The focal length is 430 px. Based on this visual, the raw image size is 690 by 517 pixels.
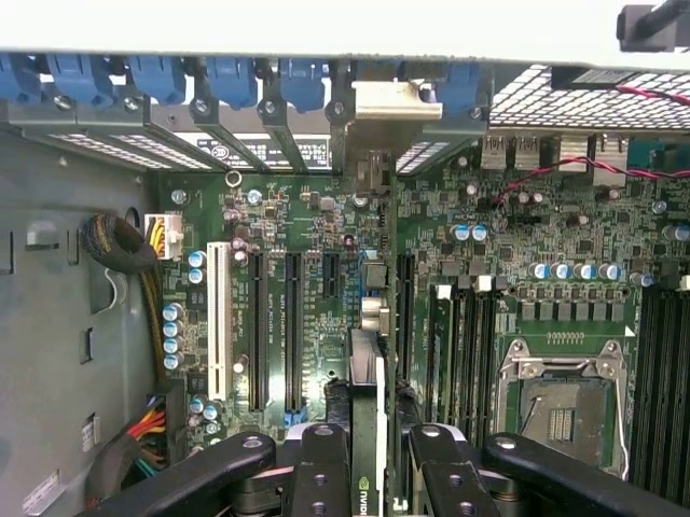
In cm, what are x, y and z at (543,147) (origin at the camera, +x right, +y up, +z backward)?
(10.5, 6.1, -22.2)

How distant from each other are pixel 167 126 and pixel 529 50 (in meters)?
0.109

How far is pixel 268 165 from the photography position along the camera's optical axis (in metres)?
0.213

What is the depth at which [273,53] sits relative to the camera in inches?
3.30

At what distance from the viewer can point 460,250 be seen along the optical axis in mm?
239

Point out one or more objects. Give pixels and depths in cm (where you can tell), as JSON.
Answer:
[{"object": "processor socket", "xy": [566, 404], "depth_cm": 24.5}, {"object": "gpu", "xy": [367, 372]}]

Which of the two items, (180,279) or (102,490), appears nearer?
(102,490)

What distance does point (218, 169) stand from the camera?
8.79 inches

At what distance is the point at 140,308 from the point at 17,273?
90 millimetres

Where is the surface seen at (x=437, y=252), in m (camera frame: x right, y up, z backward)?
(0.052, 0.006, -0.239)

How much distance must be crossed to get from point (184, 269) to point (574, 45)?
207 mm

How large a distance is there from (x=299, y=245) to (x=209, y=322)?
0.208 feet

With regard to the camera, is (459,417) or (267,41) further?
(459,417)

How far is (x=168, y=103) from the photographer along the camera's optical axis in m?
0.119

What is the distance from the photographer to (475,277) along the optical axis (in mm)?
230

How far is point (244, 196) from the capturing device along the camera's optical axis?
0.234 m

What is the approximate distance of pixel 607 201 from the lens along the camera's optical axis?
23.8 centimetres

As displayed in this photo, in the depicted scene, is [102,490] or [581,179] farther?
[581,179]
